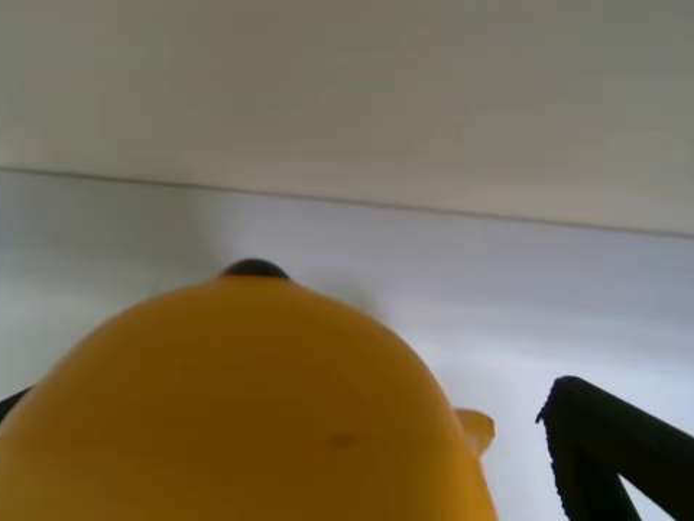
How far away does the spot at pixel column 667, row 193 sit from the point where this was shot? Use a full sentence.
The depth of the spot at pixel column 667, row 193 is 189 millimeters.
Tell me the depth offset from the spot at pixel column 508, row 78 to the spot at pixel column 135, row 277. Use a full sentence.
Behind the spot at pixel column 508, row 78, at a greater camera distance, sits the spot at pixel column 135, row 277, by 31 millimeters.
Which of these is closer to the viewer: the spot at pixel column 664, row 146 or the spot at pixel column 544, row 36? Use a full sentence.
From the camera's viewpoint, the closer of the spot at pixel column 664, row 146 and the spot at pixel column 544, row 36 is the spot at pixel column 544, row 36.
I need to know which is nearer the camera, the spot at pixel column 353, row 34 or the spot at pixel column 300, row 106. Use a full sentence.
Comparing the spot at pixel column 353, row 34 with the spot at pixel column 300, row 106, the nearer to the camera is the spot at pixel column 353, row 34.
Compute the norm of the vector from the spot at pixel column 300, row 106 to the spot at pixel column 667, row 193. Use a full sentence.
The straight-line distance between the spot at pixel column 300, row 106 and the spot at pixel column 667, row 193 is 141 millimeters.
